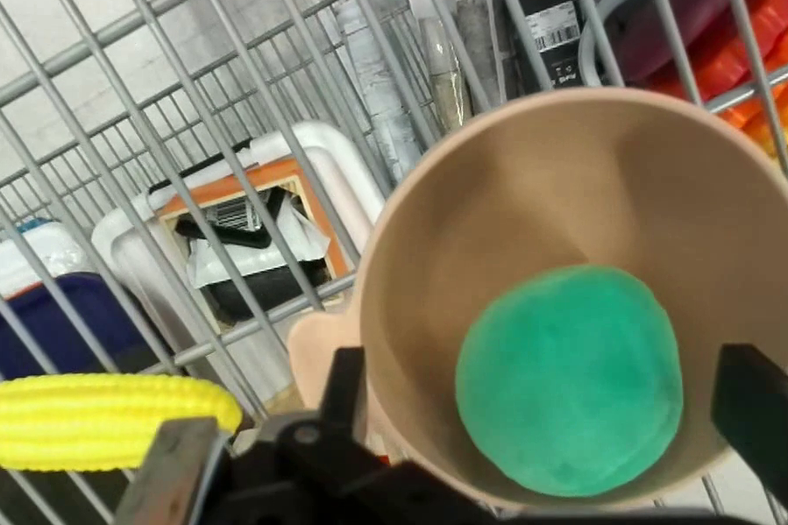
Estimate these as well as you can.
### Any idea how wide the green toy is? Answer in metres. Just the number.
0.068

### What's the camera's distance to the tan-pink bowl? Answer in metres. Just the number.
0.188

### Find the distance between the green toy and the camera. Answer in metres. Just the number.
0.184

